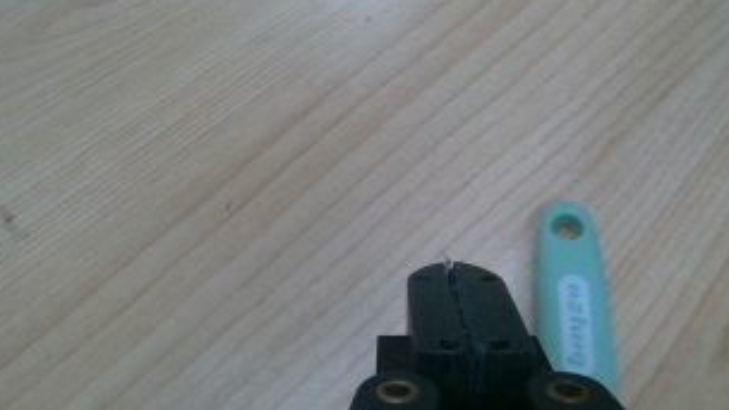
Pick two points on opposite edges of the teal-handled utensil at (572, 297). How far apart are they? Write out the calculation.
Actual span ≈ 1.8 cm
Opposite edges: (534, 302), (608, 294)
Span in pixels = √((608 - 534)² + (302 - 294)²) = 74 px
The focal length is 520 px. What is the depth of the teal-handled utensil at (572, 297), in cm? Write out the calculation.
Distance = focal length × actual span / span in pixels = 520 × 1.8 / 74 = 12.6 cm
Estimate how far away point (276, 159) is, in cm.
15.8
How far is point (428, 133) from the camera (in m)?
0.156
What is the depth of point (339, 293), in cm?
14.0
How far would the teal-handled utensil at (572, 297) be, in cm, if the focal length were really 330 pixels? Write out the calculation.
Distance = focal length × actual span / span in pixels = 330 × 1.8 / 74 = 8.0 cm
